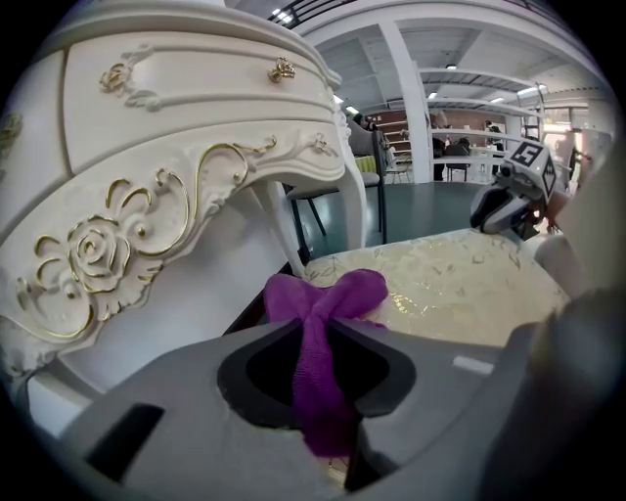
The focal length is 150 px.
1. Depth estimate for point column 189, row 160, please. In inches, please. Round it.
~3 inches
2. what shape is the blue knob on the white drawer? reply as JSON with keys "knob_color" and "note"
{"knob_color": "gold", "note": "the knob isn't blue; it's gold-toned with an ornate, flower-like shape"}
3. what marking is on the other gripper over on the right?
It has a black and white square marker pattern, like a fiducial tag.
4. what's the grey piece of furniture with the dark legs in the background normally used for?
It's a chair, normally used for sitting on.
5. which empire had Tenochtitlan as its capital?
The Aztec Empire
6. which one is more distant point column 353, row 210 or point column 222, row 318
point column 222, row 318
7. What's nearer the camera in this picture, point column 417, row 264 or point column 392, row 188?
point column 417, row 264
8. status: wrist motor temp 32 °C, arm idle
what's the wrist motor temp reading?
The wrist motor is at 32 °C.
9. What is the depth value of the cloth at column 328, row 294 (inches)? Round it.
~5 inches
